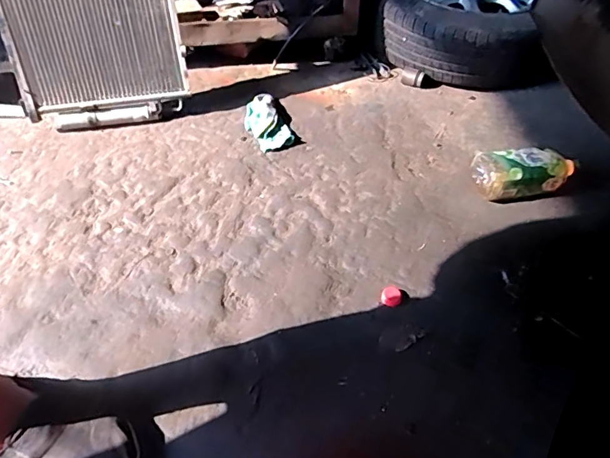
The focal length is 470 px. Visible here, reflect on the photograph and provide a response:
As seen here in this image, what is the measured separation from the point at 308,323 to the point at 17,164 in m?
0.74

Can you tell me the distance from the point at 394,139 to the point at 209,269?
1.799 ft

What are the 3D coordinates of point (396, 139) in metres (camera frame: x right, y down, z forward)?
(0.217, -0.212, 1.113)

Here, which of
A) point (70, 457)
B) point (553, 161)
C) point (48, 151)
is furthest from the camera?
point (48, 151)

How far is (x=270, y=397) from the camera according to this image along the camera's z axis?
26.35 inches

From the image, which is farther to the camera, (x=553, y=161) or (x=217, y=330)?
(x=553, y=161)

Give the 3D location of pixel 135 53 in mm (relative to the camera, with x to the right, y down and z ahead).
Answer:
(-385, -399, 1069)

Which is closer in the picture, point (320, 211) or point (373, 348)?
point (373, 348)

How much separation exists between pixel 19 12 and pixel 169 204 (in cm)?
52.6

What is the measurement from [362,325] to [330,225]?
0.729ft

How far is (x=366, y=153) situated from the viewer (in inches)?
41.41

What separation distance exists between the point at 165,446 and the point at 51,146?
0.74 meters

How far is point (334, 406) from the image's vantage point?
66.9 centimetres

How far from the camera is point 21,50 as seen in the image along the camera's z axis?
1012 millimetres

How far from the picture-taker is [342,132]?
43.89 inches

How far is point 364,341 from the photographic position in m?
0.74

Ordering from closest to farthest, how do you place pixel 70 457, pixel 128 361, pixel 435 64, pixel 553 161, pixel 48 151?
pixel 70 457 → pixel 128 361 → pixel 553 161 → pixel 48 151 → pixel 435 64

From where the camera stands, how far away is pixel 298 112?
3.816 feet

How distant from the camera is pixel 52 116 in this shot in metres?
1.09

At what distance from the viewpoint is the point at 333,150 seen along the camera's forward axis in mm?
1064

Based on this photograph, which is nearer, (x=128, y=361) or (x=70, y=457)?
(x=70, y=457)

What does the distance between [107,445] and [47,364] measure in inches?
7.35

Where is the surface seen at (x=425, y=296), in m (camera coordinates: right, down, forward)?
(0.205, 0.115, 0.796)
